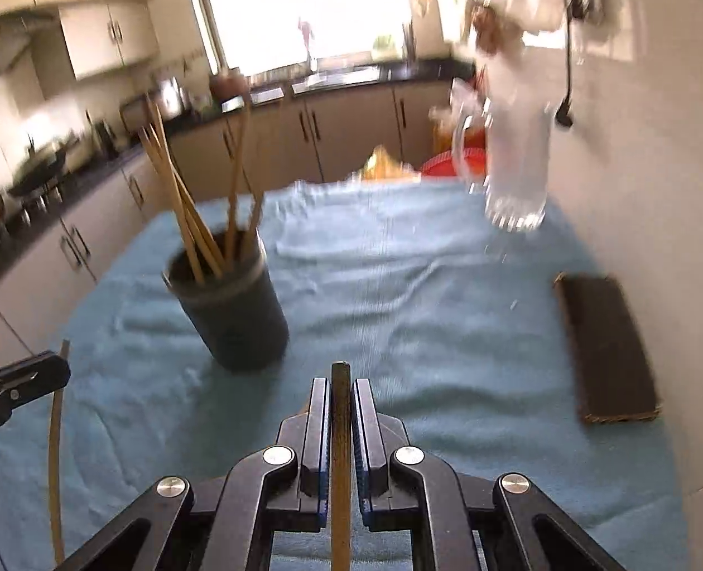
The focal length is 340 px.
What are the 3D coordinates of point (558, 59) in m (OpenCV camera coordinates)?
(0.400, -0.435, 0.460)

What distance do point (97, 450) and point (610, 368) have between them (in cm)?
45.5

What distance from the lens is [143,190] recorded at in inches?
50.17

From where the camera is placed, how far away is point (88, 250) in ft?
3.227

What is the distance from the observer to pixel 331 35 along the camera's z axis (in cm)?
156.7

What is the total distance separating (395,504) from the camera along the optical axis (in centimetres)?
6.5

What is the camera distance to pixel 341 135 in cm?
136.3

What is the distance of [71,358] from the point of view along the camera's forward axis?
1.067ft

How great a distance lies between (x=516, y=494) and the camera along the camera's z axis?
0.192 feet

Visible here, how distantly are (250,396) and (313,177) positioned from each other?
4.534 feet

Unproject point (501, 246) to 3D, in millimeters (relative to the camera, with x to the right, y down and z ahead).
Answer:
(172, -45, 366)

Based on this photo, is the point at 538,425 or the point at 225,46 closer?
the point at 538,425

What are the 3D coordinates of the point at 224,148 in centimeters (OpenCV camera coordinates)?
(-58.6, -65.0, 143.7)

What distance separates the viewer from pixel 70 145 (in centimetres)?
92.0

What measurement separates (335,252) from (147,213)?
130.2cm

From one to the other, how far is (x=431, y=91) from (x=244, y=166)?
0.904m

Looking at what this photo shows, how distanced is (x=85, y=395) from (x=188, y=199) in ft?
0.809

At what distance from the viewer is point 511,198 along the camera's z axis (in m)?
0.381

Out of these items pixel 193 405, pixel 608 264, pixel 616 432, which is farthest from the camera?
pixel 608 264

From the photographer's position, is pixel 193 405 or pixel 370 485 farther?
pixel 193 405

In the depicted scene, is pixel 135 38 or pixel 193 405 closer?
pixel 193 405

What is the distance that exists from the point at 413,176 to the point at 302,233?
530mm

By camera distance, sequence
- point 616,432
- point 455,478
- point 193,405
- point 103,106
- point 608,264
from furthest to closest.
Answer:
point 103,106 → point 608,264 → point 193,405 → point 616,432 → point 455,478
